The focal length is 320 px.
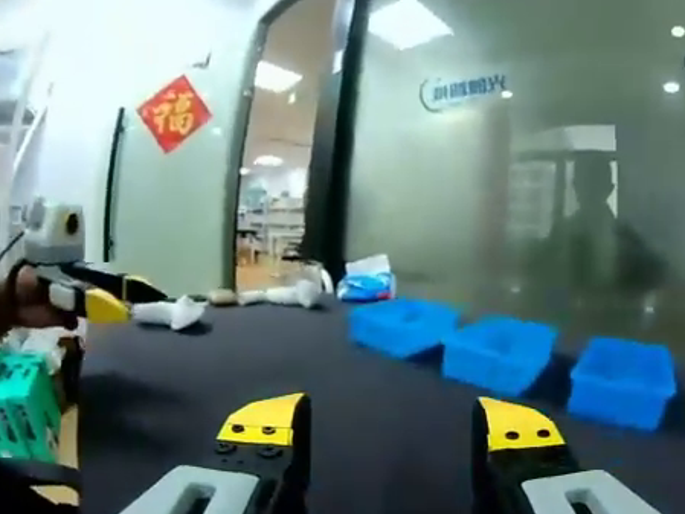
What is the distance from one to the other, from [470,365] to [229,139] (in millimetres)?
1757

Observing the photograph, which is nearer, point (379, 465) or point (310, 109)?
point (379, 465)

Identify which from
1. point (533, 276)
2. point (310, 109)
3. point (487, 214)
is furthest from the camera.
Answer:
point (310, 109)

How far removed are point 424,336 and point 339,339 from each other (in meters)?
0.14

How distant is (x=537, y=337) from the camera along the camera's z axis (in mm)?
403

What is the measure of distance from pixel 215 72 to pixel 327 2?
2.471ft

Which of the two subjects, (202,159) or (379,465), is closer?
(379,465)

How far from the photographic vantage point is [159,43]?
1.32 metres

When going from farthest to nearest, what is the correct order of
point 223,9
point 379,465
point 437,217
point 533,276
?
point 223,9, point 437,217, point 533,276, point 379,465

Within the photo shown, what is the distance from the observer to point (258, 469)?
0.07 metres

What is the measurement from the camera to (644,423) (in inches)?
7.03

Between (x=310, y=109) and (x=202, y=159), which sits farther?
(x=202, y=159)

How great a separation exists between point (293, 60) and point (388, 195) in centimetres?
106.6

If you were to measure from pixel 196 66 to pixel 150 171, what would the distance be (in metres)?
0.65

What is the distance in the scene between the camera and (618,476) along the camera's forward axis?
13.7cm

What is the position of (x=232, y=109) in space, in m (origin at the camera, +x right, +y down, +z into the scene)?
(-0.664, -0.839, 1.662)

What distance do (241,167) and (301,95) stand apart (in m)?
0.60

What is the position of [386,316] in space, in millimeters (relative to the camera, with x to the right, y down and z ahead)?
(76, 105, 558)

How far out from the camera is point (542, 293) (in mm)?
530

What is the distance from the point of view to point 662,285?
33.6 cm

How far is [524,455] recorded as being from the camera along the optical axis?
62mm

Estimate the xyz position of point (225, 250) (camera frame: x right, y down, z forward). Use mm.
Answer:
(-675, -31, 1767)

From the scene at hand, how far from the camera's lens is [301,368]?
39.7 cm
